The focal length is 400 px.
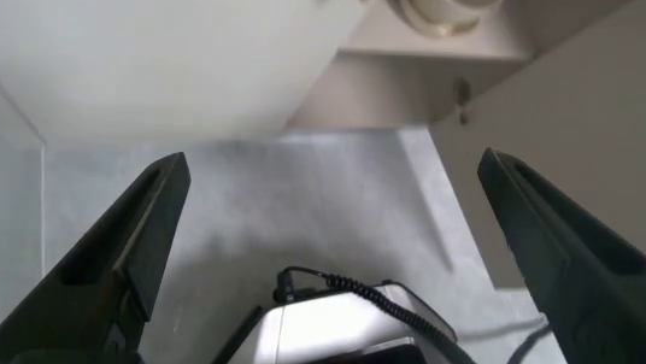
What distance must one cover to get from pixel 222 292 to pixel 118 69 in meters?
0.497

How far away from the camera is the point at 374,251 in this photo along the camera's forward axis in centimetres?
91.9

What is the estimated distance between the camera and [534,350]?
101.3cm

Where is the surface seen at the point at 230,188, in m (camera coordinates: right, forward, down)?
(-0.199, 0.832, 0.014)

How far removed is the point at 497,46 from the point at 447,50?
0.114m

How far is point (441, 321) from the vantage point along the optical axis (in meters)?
0.676

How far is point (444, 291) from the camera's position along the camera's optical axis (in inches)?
37.67

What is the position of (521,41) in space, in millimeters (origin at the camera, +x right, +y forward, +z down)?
(339, 677, -241)

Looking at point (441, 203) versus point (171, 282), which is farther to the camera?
point (441, 203)

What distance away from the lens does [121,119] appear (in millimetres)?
548

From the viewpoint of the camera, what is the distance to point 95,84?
44.7 centimetres

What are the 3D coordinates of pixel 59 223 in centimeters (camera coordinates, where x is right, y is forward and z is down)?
(-48.3, 69.0, 7.7)

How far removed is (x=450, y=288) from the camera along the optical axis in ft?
3.170

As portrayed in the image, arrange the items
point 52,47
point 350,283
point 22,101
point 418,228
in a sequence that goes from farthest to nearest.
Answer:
1. point 418,228
2. point 350,283
3. point 22,101
4. point 52,47

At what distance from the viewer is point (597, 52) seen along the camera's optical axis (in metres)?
0.585

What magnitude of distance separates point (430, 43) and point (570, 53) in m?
0.229

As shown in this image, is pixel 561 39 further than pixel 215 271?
No

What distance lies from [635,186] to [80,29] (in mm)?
738

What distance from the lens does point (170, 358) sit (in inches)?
28.18

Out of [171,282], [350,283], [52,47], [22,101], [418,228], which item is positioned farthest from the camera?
[418,228]

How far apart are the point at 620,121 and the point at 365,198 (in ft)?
1.684

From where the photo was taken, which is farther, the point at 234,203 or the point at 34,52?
the point at 234,203
